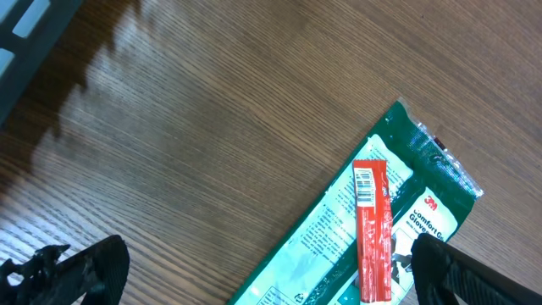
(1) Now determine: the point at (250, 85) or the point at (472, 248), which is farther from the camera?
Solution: The point at (472, 248)
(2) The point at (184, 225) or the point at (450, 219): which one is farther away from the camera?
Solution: The point at (450, 219)
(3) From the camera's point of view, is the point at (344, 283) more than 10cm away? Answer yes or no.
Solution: Yes
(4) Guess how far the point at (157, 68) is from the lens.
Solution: 21cm
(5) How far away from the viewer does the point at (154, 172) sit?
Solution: 22cm
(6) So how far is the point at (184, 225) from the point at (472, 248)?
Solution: 29cm
